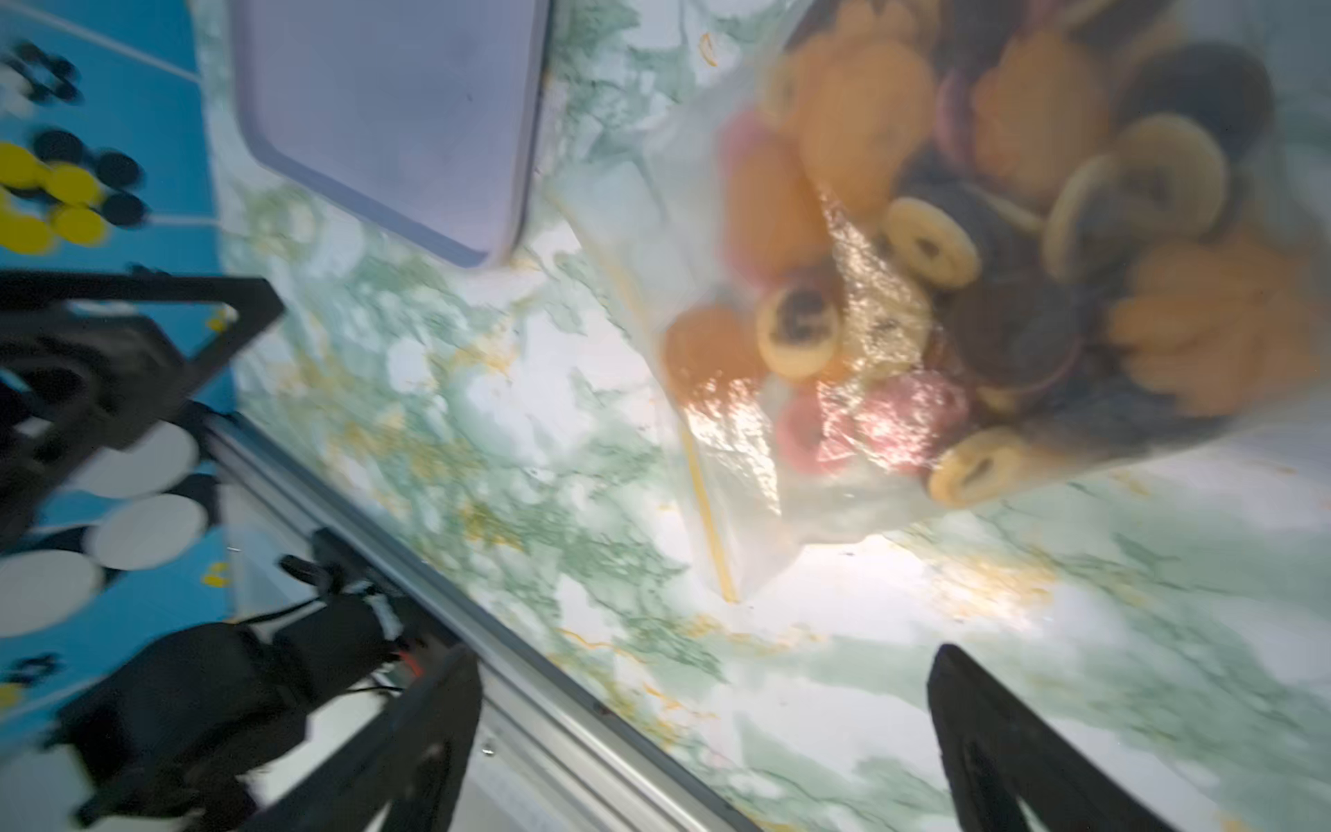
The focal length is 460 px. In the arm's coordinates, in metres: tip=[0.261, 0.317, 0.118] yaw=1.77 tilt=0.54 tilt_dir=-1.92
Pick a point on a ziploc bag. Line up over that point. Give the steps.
Ziploc bag: at (959, 252)
Spot straight below the gripper: (816, 495)
Offset right in the image ≈ 0.041 m
Offset up in the image ≈ 0.082 m
Image right, in the arm's axes = (cos(yaw), sin(yaw)) = (cos(1.77), sin(1.77)) = (-0.198, 0.980)
Image up, in the arm's axes = (-sin(yaw), cos(yaw)) = (-0.980, -0.198)
Move = offset right × image right + offset up × image up = 0.041 × (-0.198, 0.980) + 0.082 × (-0.980, -0.198) = (-0.088, 0.024) m
Target = tip + move = (0.261, 0.317) + (-0.088, 0.024) = (0.173, 0.341) m
Distance to move = √((-0.088)² + 0.024²) = 0.091 m
Lined up before the move (within 0.02 m)? 0.091 ≥ 0.02, so no
